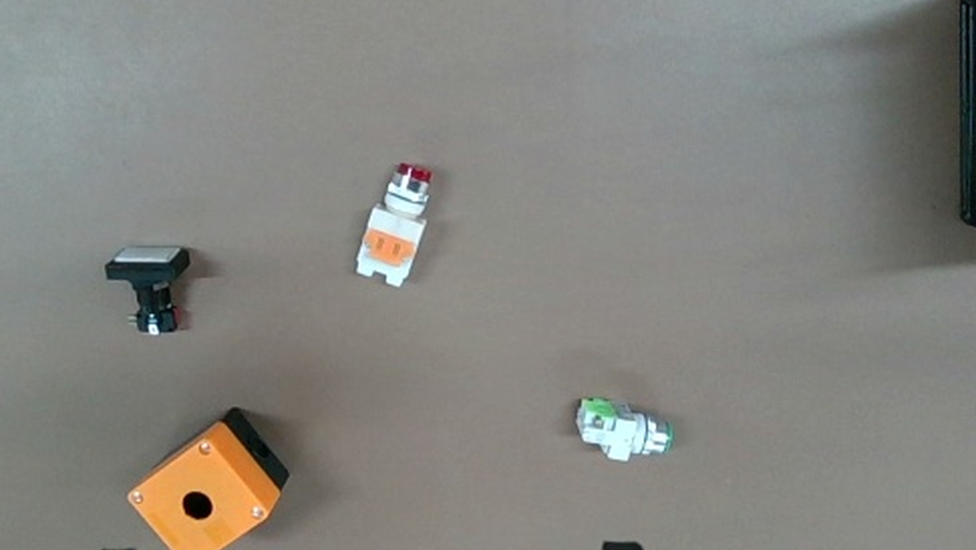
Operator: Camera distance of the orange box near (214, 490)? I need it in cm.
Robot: Around 53.8 cm.
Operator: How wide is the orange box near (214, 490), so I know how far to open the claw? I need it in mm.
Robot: Approximately 96 mm.
